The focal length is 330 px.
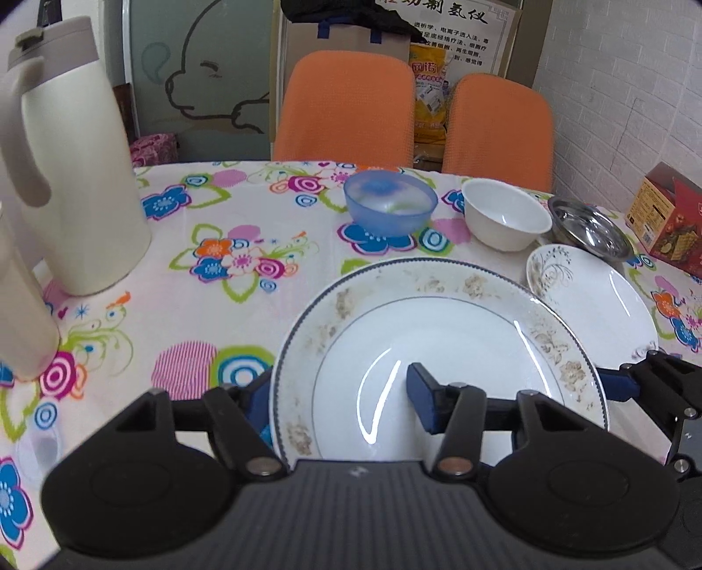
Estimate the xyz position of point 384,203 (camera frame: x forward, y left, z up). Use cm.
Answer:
(39.7, -2.7, 10.9)

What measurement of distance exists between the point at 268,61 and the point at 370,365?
4.617 feet

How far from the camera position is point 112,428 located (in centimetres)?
6.1

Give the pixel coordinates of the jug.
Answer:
(83, 175)

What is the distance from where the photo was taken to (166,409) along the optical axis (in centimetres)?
7.7

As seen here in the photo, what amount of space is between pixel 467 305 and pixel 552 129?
0.991 meters

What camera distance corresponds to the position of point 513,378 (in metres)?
0.170

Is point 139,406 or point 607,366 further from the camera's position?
point 607,366

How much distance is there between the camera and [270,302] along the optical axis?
10.61 inches

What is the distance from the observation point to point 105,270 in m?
0.244

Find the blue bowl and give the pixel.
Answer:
(390, 208)

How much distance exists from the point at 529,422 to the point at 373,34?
120.3 cm

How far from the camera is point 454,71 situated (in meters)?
1.102

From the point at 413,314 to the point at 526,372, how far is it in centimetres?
7.7

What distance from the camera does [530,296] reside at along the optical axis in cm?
18.2

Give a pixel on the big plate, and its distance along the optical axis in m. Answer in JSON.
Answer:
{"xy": [438, 350], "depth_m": 0.179}

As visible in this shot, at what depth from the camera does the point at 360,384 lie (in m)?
0.160

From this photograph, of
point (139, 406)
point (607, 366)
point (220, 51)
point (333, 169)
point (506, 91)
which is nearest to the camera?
point (139, 406)

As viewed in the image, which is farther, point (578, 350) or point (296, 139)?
point (296, 139)

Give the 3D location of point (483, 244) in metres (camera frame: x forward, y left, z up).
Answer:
(0.365, -0.142, 0.055)
